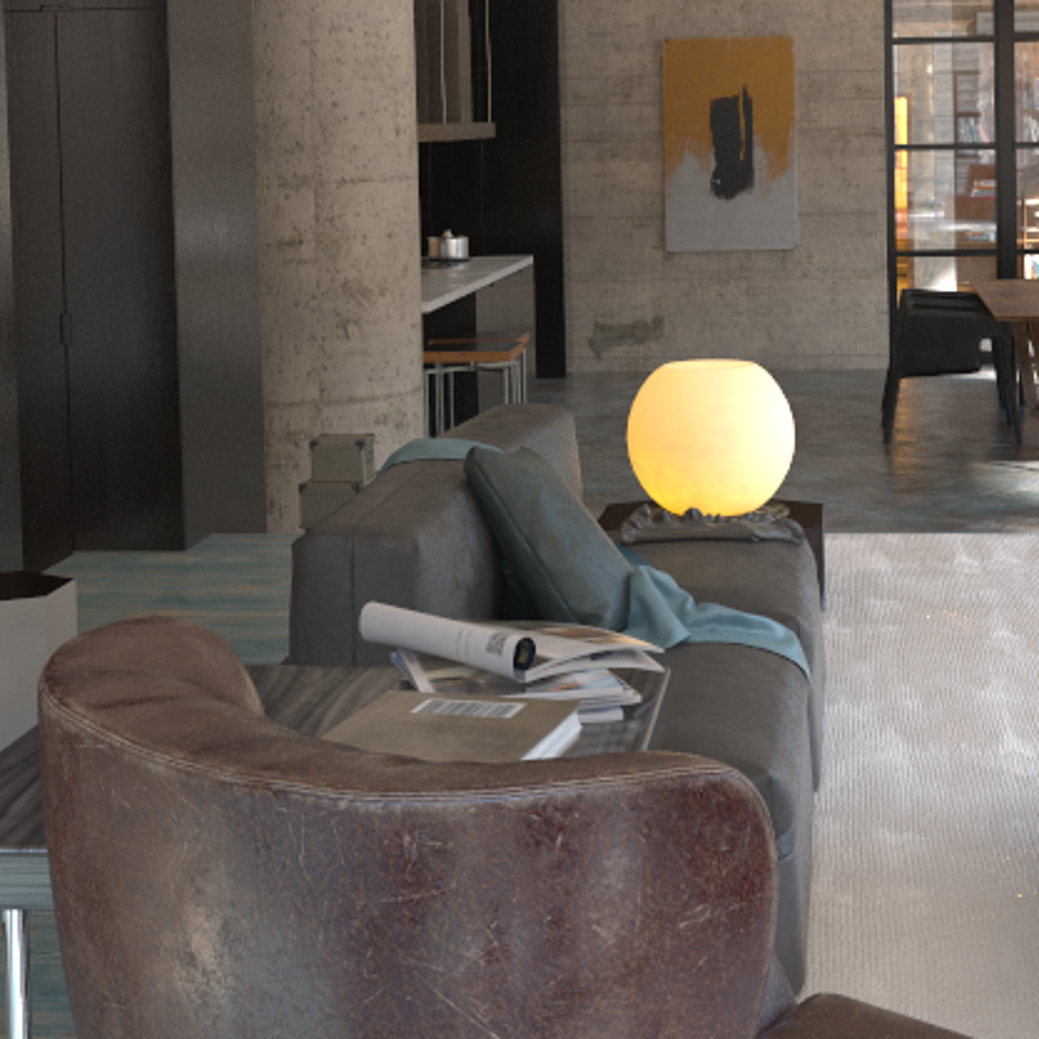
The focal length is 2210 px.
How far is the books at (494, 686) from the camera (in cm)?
294.4
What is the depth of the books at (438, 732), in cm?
253.6
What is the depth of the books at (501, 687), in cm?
295.2
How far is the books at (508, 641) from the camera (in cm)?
302.3
